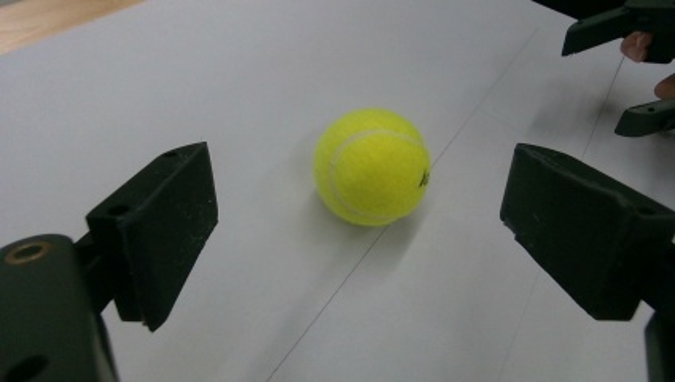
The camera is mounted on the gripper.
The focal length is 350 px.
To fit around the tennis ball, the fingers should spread 0.062 m.
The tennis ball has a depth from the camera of 0.169 m.
